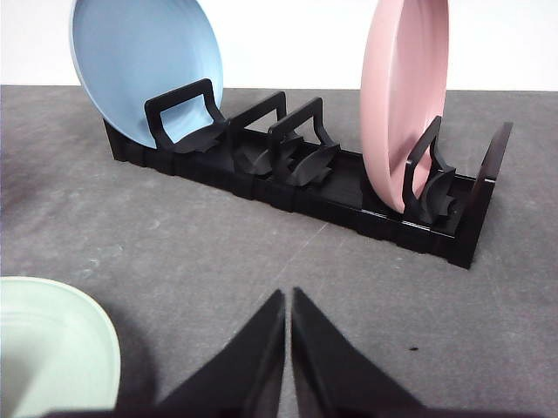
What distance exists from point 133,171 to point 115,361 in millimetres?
280

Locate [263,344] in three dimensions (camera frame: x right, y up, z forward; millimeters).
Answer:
(-5, -31, 89)

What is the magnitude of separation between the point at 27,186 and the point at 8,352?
0.235m

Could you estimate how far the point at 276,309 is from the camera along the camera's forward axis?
0.357ft

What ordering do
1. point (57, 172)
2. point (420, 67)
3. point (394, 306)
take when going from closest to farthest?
point (394, 306) → point (420, 67) → point (57, 172)

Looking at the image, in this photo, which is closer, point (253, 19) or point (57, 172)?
point (57, 172)

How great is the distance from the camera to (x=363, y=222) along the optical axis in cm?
34.0

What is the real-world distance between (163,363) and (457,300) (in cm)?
20.2

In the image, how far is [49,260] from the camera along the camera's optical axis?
12.67 inches

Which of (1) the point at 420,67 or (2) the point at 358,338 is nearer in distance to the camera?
(2) the point at 358,338

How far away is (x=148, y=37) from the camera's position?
1.493 ft

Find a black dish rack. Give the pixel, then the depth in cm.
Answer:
(296,178), 38.1 cm

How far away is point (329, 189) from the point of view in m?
0.404

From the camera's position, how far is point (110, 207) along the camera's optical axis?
38.7 centimetres

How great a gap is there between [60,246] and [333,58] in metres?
0.519

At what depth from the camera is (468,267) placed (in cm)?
30.7

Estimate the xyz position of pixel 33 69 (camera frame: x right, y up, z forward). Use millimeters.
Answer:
(-467, 257, 730)

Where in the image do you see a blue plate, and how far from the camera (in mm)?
(149, 61), 459 mm

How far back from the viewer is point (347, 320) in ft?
0.874

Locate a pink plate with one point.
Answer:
[405,97]
